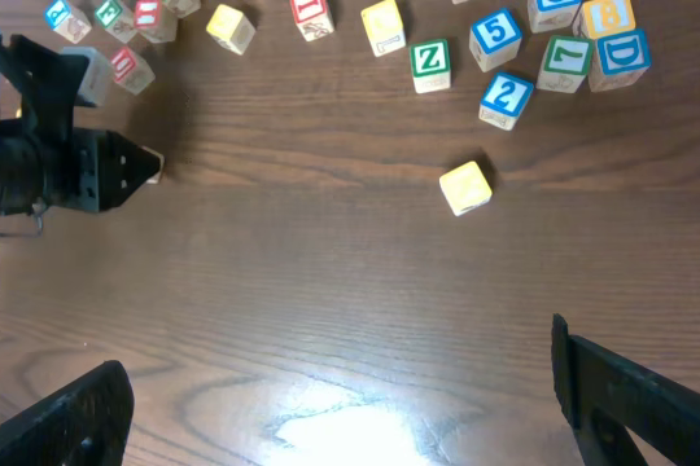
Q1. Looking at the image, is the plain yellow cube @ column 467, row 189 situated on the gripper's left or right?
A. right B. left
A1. A

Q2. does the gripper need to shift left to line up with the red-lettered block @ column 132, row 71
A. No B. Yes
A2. B

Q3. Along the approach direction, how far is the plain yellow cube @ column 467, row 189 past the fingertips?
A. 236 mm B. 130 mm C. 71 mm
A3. A

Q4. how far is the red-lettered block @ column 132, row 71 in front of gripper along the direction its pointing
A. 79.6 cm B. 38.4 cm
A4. B

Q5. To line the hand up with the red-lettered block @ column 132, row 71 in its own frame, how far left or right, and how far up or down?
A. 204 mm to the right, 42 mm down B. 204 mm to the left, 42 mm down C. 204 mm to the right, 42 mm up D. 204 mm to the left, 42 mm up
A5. D

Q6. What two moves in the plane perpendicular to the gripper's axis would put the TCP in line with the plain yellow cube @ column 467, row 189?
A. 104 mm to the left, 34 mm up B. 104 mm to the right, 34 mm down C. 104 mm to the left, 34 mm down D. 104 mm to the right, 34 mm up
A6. B

